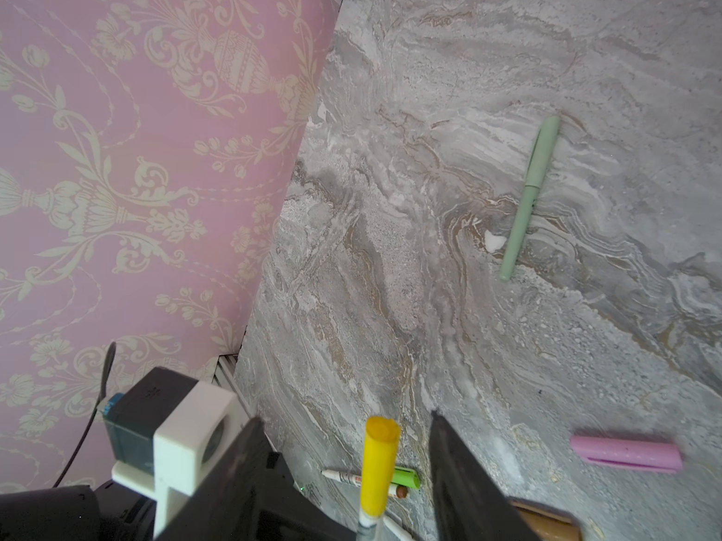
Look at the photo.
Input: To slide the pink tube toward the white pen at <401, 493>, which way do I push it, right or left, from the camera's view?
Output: left
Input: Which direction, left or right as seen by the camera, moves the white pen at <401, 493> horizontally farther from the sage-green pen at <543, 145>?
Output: left
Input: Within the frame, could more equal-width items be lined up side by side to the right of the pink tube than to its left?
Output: no
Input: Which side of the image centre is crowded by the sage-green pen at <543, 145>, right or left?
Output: right
